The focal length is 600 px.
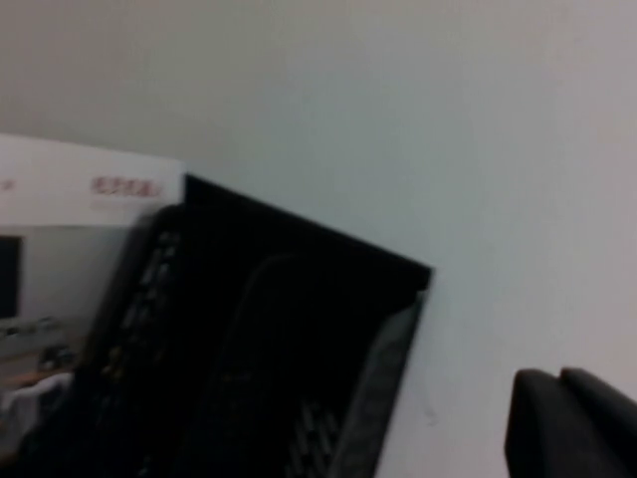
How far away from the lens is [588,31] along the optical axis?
0.369 meters

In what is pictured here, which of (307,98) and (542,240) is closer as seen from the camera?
(542,240)

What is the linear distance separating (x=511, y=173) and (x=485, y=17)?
0.349 feet

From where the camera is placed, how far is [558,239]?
0.361 m

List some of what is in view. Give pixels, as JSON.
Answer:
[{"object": "holder", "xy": [280, 300]}]

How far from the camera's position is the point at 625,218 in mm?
343

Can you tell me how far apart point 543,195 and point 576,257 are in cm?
4.1

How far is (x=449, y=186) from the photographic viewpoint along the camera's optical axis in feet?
1.286

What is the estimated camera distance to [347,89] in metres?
0.425

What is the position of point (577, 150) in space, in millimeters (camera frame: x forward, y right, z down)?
(359, 158, -57)

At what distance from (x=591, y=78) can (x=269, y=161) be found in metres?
0.220

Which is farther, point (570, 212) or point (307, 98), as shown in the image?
point (307, 98)

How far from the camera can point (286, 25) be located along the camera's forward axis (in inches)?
17.39

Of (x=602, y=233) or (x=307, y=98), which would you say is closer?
(x=602, y=233)

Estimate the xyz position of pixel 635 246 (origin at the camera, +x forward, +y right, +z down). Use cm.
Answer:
(34.1, 18.2, 0.0)

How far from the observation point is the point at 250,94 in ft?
1.485

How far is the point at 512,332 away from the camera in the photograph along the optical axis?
0.375 m

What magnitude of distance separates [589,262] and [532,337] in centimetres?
5.6
